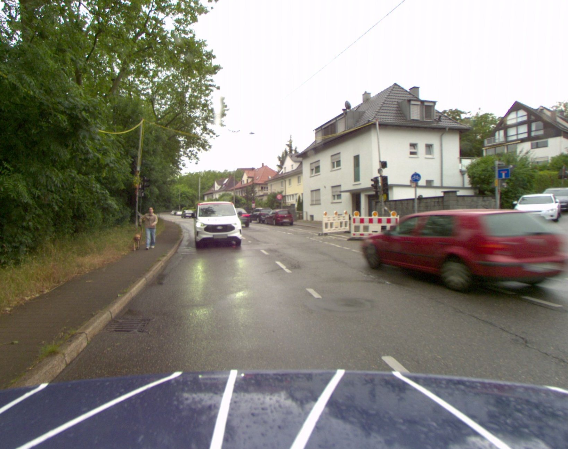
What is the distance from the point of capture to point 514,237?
17.1 feet

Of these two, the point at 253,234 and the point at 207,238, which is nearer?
the point at 207,238

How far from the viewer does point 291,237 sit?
57.8 ft

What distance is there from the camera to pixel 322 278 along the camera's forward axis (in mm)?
7863

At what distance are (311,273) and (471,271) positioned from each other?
12.0 feet

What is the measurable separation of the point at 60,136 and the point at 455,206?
1553 centimetres

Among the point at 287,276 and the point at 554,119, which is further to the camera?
the point at 554,119

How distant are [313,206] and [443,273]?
94.1 ft

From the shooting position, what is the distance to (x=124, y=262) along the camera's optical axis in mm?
8983

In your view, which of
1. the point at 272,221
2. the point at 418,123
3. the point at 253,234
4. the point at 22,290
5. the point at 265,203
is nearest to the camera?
the point at 22,290

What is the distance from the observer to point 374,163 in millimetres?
25027

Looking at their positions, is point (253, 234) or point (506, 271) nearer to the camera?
point (506, 271)

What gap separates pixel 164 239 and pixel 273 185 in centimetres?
4932

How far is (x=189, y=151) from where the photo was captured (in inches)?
1136

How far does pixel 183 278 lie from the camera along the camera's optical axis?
753cm

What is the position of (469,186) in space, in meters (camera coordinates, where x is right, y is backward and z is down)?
(14.54, -28.18, -3.11)

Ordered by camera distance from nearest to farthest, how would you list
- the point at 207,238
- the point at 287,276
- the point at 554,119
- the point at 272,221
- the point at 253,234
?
the point at 287,276 → the point at 207,238 → the point at 253,234 → the point at 272,221 → the point at 554,119

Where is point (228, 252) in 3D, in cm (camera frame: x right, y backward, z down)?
(-227, -1218, 108)

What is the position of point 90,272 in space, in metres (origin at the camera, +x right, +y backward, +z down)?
(-4.76, -7.12, 1.17)

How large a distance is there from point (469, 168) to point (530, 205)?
419 cm

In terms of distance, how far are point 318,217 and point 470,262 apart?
2794 centimetres

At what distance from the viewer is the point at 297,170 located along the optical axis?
50.9 metres

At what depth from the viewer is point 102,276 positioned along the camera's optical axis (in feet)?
23.1
